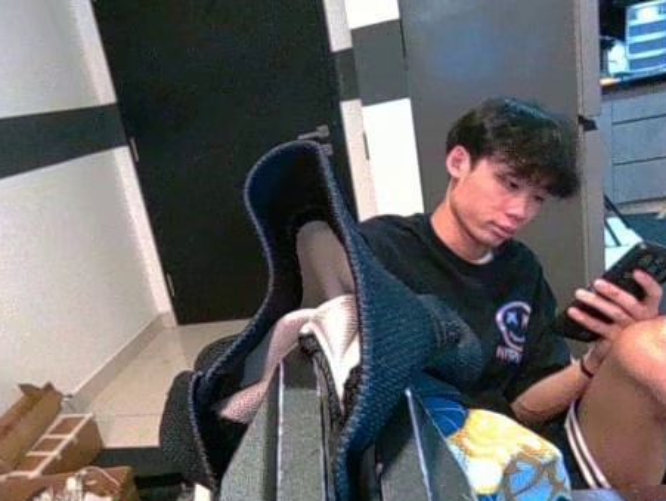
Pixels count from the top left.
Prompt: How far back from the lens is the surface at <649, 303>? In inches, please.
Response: 30.4

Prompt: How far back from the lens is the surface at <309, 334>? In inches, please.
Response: 3.8

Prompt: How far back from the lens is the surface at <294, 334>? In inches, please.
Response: 4.3

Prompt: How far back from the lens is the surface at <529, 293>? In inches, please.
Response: 40.9

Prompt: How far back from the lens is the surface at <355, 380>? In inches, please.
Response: 3.3

